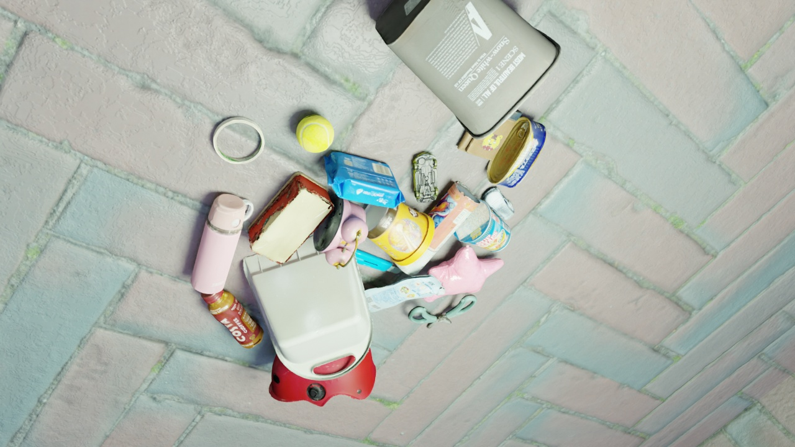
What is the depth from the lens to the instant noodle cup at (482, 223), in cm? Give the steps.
Edges: (467, 217), (503, 248)
Real size across the line of sight ≈ 10.3 cm
Apparent size = √((503 - 467)² + (248 - 217)²) = 48 px
Focal length ≈ 570 px
Distance = focal length · real size / apparent size = 570 · 10.3 / 48 = 122.3 cm
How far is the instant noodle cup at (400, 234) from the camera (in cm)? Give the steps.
Edges: (367, 235), (433, 235)
Real size across the line of sight ≈ 13.2 cm
Apparent size = 433 - 367 = 66 px
Distance = focal length · real size / apparent size = 570 · 13.2 / 66 = 114.0 cm
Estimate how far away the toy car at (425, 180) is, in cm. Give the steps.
Edges: (424, 151), (426, 203)
Real size across the line of sight ≈ 10.4 cm
Apparent size = √((426 - 424)² + (203 - 151)²) = 52 px
Distance = focal length · real size / apparent size = 570 · 10.4 / 52 = 114.0 cm
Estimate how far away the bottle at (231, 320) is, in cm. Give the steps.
Edges: (202, 293), (253, 347)
Real size across the line of sight ≈ 15.5 cm
Apparent size = √((253 - 202)² + (347 - 293)²) = 74 px
Distance = focal length · real size / apparent size = 570 · 15.5 / 74 = 119.4 cm
